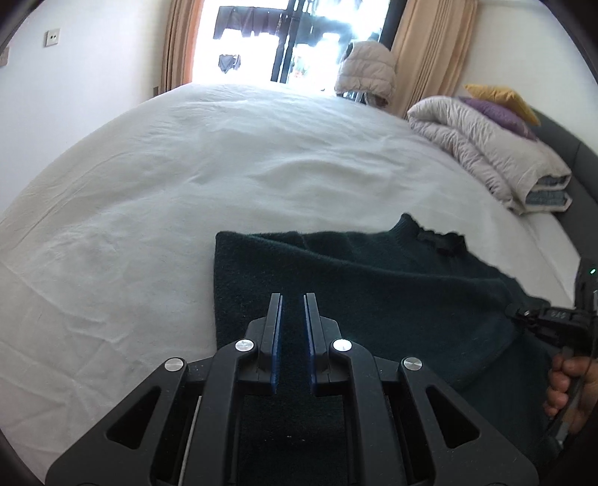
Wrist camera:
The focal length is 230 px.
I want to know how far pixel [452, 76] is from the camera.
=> Roughly 1647 mm
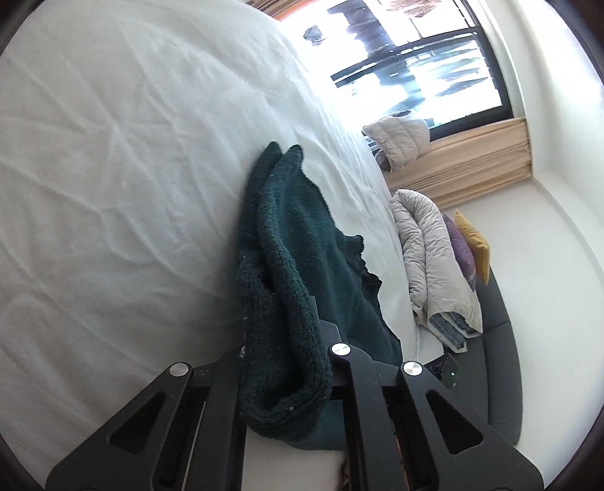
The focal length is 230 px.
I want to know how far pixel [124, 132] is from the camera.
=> Roughly 96 mm
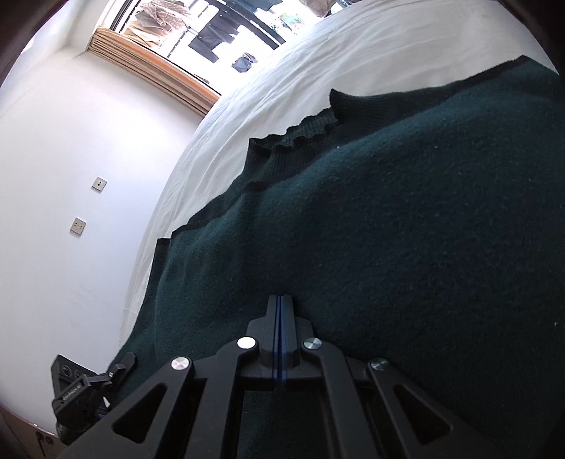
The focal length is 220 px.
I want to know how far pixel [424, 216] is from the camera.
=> Roughly 81 mm
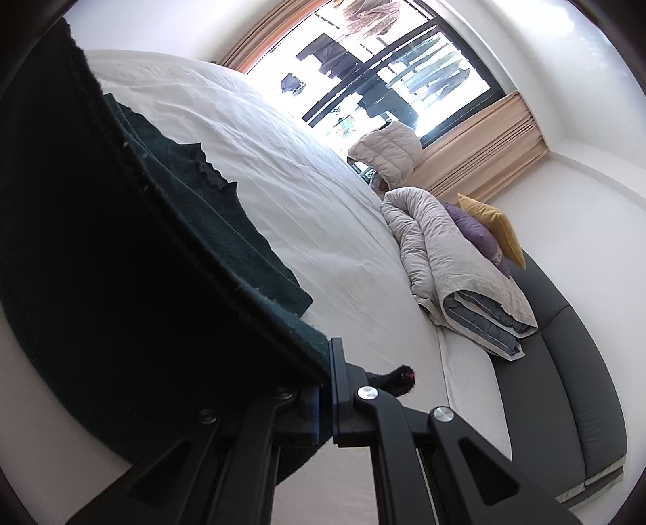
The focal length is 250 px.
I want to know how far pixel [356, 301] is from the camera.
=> Roughly 515 mm
